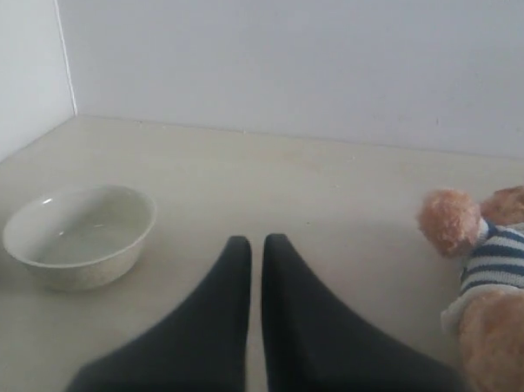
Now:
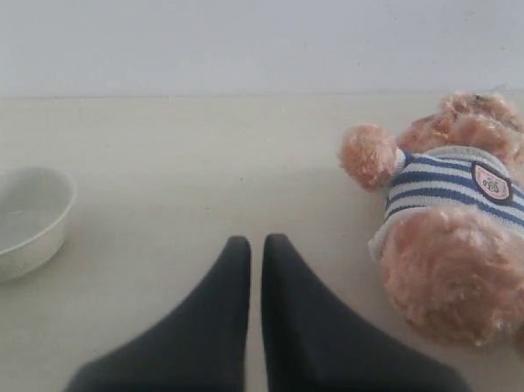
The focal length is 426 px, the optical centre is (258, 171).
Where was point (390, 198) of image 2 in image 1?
[469, 269]
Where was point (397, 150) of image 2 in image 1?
[481, 220]
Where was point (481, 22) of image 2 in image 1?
out of view
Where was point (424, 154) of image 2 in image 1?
[509, 228]
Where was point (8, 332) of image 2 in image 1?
[79, 341]
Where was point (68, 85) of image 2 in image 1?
[153, 111]
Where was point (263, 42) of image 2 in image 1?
[342, 91]
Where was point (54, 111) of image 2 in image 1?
[138, 134]
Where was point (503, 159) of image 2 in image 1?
out of view
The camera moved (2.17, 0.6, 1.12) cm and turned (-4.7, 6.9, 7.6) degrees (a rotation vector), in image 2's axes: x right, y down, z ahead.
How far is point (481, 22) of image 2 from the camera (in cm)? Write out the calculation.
Match in image 1: out of view, so can't triangulate
Depth by eye ≈ 63.1 cm
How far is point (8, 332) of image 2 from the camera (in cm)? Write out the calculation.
Match in image 1: (79, 341)
Lens distortion: small
Corrected for the turn = (79, 341) rotated by (4.7, -6.9, -7.6) degrees = (45, 336)
Disparity in x = 45 - 8 = 37 px
Pixels from centre = 45 - 258 = -213 px
Depth = (focal length * move right - pixels from centre * move ahead) / disparity = (426 * 2.17 - (-213) * 1.12) / 37 = (924.42 - (-238.56)) / 37 = 1162.98 / 37 = 31.4 cm
